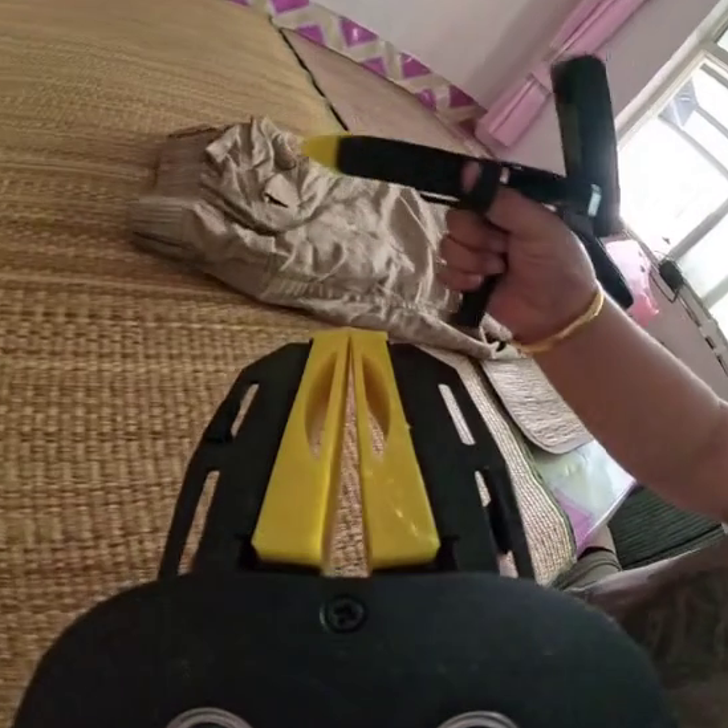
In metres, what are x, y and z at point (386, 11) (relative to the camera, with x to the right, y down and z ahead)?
(0.185, -2.593, 1.985)

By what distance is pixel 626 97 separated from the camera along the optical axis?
6.811 ft

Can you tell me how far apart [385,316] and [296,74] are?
48.00 inches

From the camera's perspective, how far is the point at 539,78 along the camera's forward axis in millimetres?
2409

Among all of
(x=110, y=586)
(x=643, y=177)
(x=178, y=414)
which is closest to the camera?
(x=110, y=586)

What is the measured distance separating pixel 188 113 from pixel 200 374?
0.591 m

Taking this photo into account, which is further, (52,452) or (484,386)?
(484,386)

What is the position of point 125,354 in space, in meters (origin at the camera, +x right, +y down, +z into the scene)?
(-0.250, -0.005, 0.344)

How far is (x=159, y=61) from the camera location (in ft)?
2.183

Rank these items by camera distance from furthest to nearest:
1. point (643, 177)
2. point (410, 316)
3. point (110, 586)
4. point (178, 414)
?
1. point (643, 177)
2. point (410, 316)
3. point (178, 414)
4. point (110, 586)

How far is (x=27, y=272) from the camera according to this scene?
0.298 m

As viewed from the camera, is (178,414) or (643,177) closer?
(178,414)

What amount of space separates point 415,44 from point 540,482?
3.239 meters

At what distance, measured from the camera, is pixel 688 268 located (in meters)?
2.125

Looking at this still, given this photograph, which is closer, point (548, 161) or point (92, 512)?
point (92, 512)

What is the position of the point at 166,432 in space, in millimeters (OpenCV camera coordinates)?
(-193, 71, 335)

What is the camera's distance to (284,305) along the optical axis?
50.2 centimetres

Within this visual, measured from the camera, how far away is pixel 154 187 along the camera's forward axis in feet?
1.473

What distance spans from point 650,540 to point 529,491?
2.357 metres

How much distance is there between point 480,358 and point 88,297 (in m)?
0.649

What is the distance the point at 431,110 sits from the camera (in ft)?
8.669

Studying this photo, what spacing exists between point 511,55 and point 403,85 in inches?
44.83

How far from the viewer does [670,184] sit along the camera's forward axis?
2.159 meters
